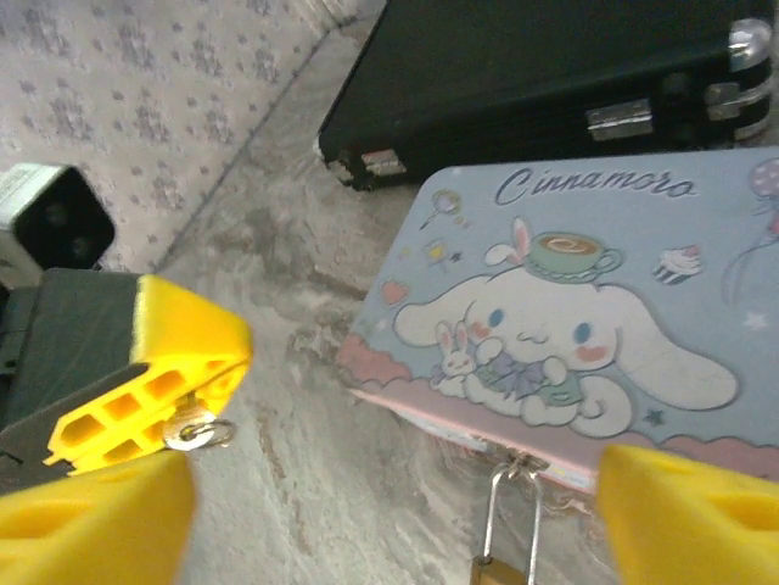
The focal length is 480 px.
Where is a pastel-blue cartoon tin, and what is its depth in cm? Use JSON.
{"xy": [548, 317], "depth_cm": 17.9}
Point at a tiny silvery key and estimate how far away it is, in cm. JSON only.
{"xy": [201, 432], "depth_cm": 15.9}
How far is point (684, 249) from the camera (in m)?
0.164
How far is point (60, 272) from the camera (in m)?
0.154
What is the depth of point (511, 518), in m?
0.222
